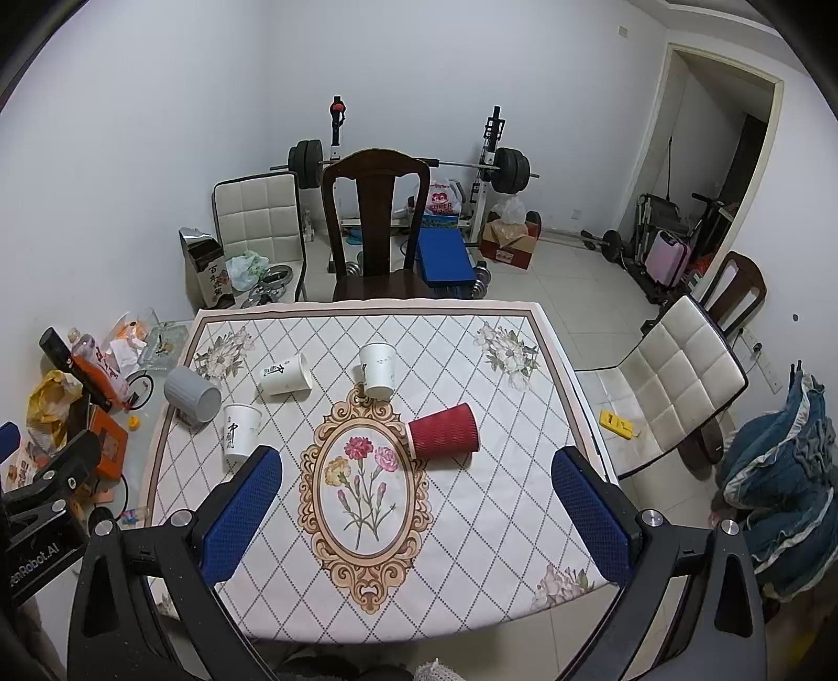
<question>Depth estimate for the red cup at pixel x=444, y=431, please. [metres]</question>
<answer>Looks like 0.499 m.</answer>
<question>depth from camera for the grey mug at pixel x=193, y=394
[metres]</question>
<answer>Its depth is about 0.485 m.</answer>
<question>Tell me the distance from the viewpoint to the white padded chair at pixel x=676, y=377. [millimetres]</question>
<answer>Somewhere near 840 mm.</answer>
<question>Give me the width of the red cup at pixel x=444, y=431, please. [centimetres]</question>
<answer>About 7.7 cm.</answer>
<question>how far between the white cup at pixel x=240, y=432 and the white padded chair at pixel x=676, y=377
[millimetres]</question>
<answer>I get 1240 mm.</answer>
